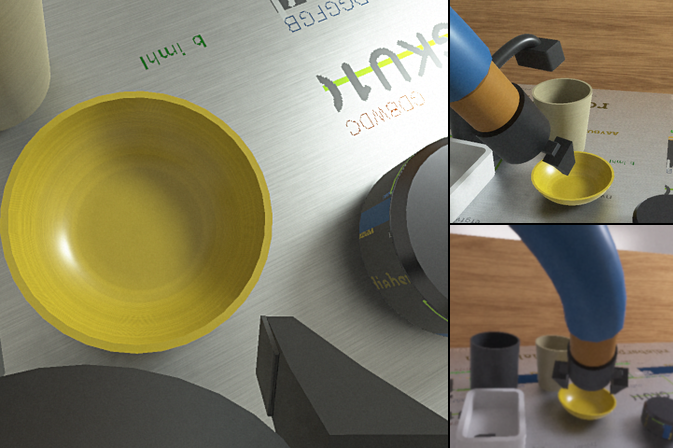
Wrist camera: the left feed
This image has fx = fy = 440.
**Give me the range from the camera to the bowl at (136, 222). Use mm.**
189 millimeters.

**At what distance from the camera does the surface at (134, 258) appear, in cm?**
19 centimeters.

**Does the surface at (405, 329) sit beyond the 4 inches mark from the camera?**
Yes.

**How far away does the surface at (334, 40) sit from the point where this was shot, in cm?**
24 centimeters.

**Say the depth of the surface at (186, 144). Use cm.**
19 centimeters.

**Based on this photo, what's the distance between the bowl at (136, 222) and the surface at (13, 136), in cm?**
7 centimeters.

